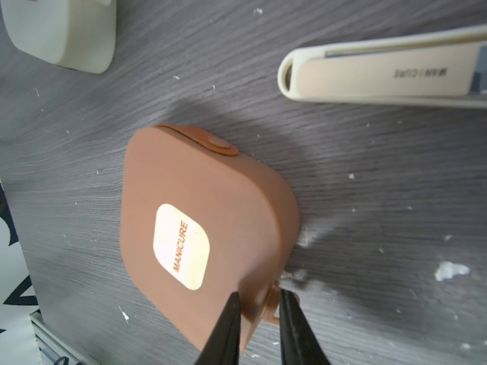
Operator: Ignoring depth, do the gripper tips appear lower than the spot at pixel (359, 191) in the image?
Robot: Yes.
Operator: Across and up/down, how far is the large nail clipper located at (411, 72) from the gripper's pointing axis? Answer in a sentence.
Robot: The in-plane displacement from the gripper axis to the large nail clipper located at (411, 72) amounts to 1.8 inches right and 3.5 inches up.
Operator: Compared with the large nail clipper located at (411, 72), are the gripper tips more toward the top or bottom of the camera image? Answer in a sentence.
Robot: The gripper tips are closer to the bottom edge than the large nail clipper located at (411, 72).
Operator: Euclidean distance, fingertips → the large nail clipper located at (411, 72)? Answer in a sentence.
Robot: Measured from the fingertips, the large nail clipper located at (411, 72) is 3.9 inches away.
